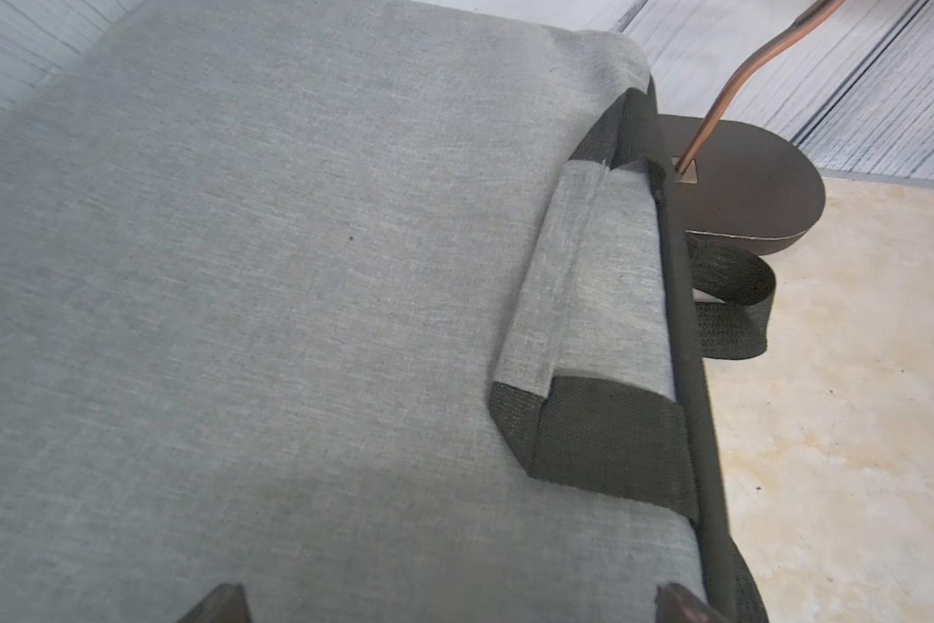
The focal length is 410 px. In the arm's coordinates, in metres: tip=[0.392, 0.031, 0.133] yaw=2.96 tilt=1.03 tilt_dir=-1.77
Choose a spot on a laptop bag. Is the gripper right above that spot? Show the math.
Laptop bag: pixel (214, 293)
Spot straight below the gripper: (428, 599)
Error right in the picture ≈ -0.080 m
Error up in the picture ≈ 0.093 m
Picture right, in the arm's axes = (cos(yaw), sin(yaw)) = (cos(2.96), sin(2.96)) = (-0.984, 0.181)
Picture up, in the arm's axes = (-sin(yaw), cos(yaw)) = (-0.181, -0.984)
Move = error right × picture right + error up × picture up = -0.080 × (-0.984, 0.181) + 0.093 × (-0.181, -0.984) = (0.062, -0.106) m
Target = tip + move = (0.392, 0.031) + (0.062, -0.106) = (0.454, -0.075) m
Length of the move = √(0.062² + (-0.106)²) = 0.123 m
Lined up (within 0.02 m)? 0.123 ≥ 0.02, so no
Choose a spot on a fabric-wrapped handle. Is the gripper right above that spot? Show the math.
Fabric-wrapped handle: pixel (593, 277)
Spot straight below the gripper: (428, 599)
Error right in the picture ≈ 0.065 m
Error up in the picture ≈ 0.101 m
Picture right, in the arm's axes = (cos(yaw), sin(yaw)) = (cos(2.96), sin(2.96)) = (-0.984, 0.181)
Picture up, in the arm's axes = (-sin(yaw), cos(yaw)) = (-0.181, -0.984)
Move = error right × picture right + error up × picture up = 0.065 × (-0.984, 0.181) + 0.101 × (-0.181, -0.984) = (-0.082, -0.088) m
Target = tip + move = (0.392, 0.031) + (-0.082, -0.088) = (0.310, -0.057) m
Length of the move = √((-0.082)² + (-0.088)²) = 0.120 m
Lined up (within 0.02 m)? 0.120 ≥ 0.02, so no
